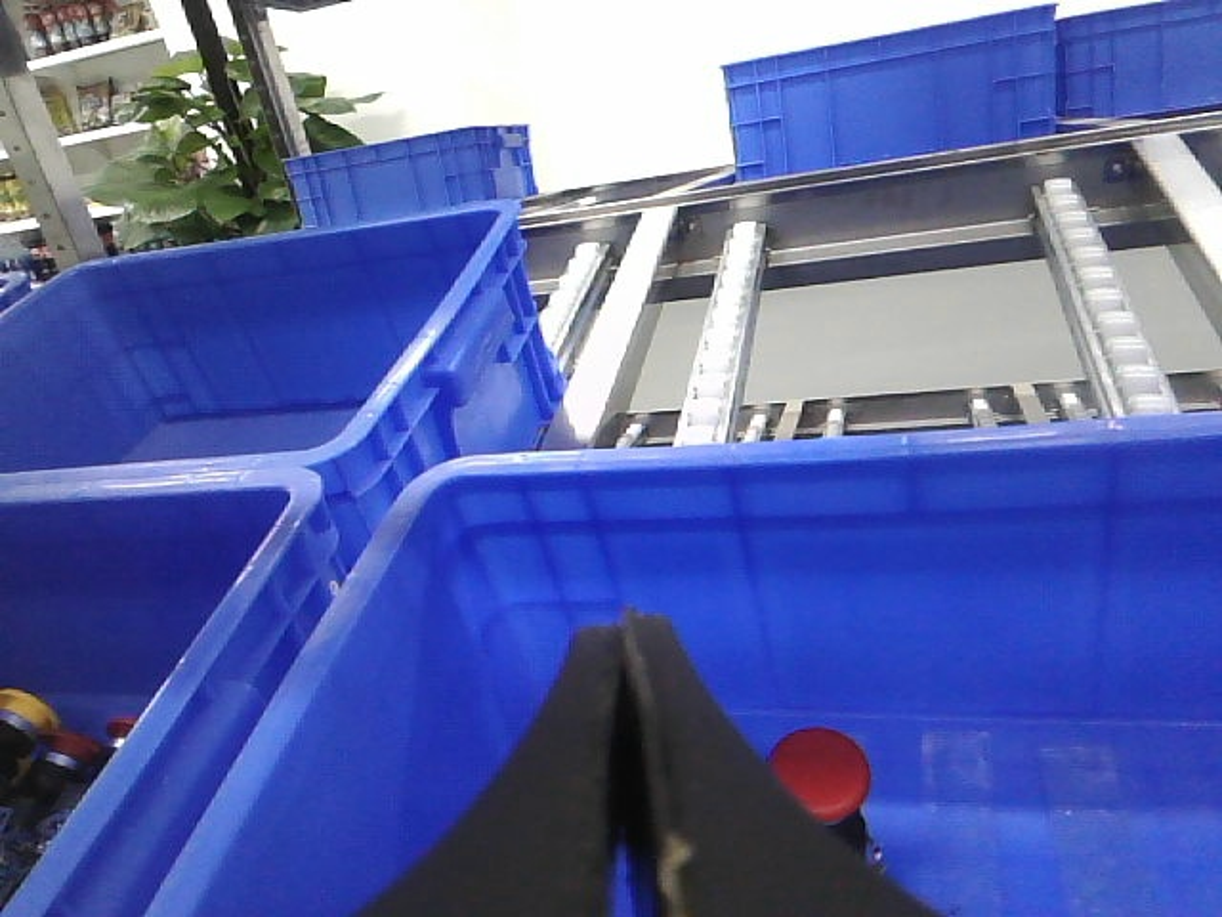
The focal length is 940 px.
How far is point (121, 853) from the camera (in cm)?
30.5
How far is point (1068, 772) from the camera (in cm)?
41.0
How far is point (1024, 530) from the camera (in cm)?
36.9
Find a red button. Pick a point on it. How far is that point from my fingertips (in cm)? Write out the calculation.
Where the fingertips would meet: pixel (629, 695), depth ≈ 11.7 cm
Red button: pixel (821, 765), depth ≈ 36.0 cm
Ahead = object depth − fingertip depth = 36.0 − 11.7 = 24.3 cm
Right of the fingertips ≈ 8.0 cm
Down from the fingertips ≈ 9.3 cm
Straight-line distance = √(ahead² + right² + down²) = √(24.3² + 8.0² + 9.3²) = 27.2 cm
